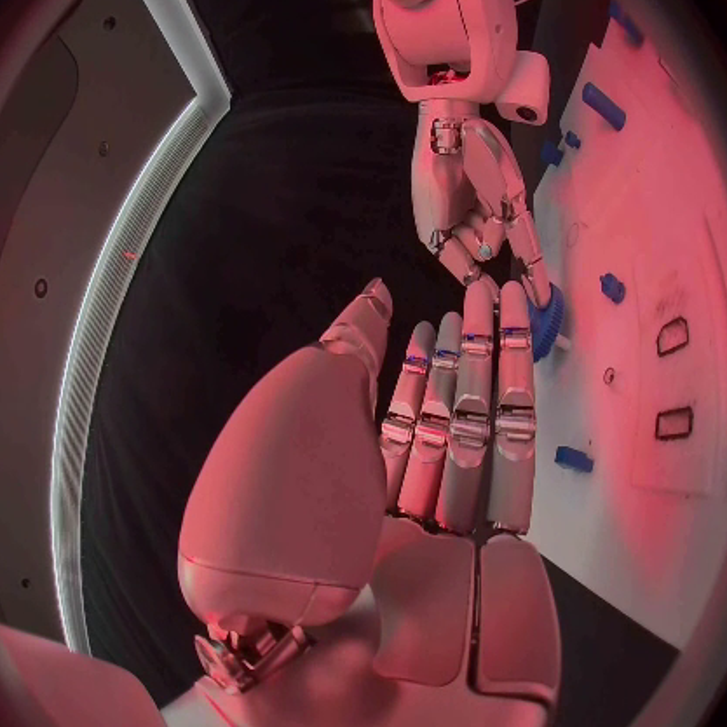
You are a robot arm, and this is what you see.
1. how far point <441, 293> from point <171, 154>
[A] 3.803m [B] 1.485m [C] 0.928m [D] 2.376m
B
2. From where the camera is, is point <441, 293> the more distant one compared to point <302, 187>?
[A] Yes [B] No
B
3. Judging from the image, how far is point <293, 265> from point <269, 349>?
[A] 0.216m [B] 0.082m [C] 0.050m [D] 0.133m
A
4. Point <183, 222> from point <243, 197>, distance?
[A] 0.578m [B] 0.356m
B
